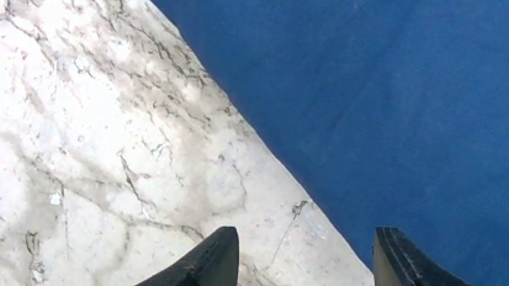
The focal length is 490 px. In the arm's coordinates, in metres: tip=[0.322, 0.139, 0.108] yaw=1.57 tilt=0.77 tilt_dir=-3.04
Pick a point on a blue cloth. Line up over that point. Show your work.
Blue cloth: pixel (477, 59)
Spot straight below the gripper: (326, 198)
Gap right in the picture ≈ 0.065 m
Gap up in the picture ≈ 0.060 m
Picture right, in the arm's axes = (cos(yaw), sin(yaw)) = (cos(1.57), sin(1.57)) = (0.001, 1.000)
Picture up, in the arm's axes = (-sin(yaw), cos(yaw)) = (-1.000, 0.001)
Move = gap right * picture right + gap up * picture up = 0.065 * (0.001, 1.000) + 0.060 * (-1.000, 0.001) = (-0.060, 0.065) m
Goal = tip + move = (0.322, 0.139) + (-0.060, 0.065) = (0.262, 0.204) m
Length of the move = sqrt((-0.060)^2 + 0.065^2) = 0.088 m
Lined up to begin with (within 0.02 m)? 0.088 >= 0.02, so no
